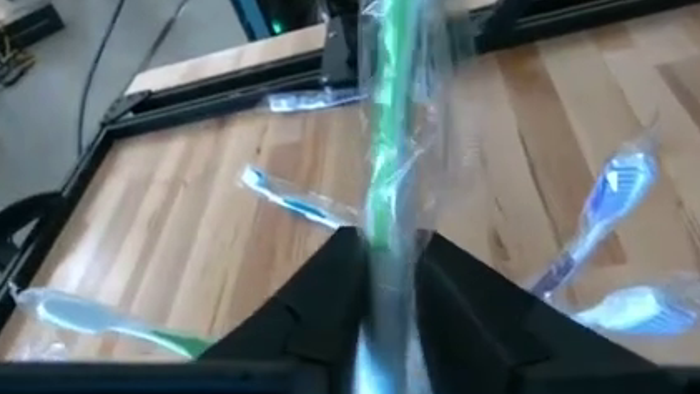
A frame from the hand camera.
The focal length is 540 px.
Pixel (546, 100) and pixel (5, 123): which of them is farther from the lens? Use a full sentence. Between pixel (546, 100) and pixel (5, 123), the object deeper in the scene is pixel (5, 123).
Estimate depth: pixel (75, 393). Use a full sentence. In camera coordinates, pixel (75, 393) has a depth of 3.5 cm.
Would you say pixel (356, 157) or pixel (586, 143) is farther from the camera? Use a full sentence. Of pixel (356, 157) and pixel (586, 143), the one with the larger depth is pixel (356, 157).
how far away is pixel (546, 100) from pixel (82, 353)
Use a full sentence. The estimated distance from pixel (546, 100) to pixel (82, 353) is 47.9 cm.
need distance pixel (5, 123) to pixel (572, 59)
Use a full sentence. The Euclidean distance from pixel (5, 123) to pixel (572, 59) measures 360.7 cm.
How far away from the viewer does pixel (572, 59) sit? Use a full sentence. Pixel (572, 59) appears at a camera distance of 55.8 cm.
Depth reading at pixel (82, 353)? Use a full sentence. Pixel (82, 353) has a depth from the camera of 45.7 cm.
